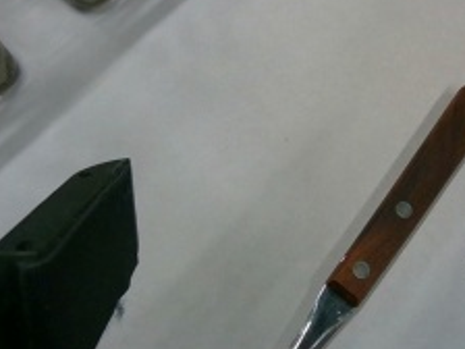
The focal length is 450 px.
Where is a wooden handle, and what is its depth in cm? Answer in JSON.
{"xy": [457, 129], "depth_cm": 17.4}
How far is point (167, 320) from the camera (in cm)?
15.2
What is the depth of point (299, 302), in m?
0.156
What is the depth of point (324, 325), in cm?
15.4
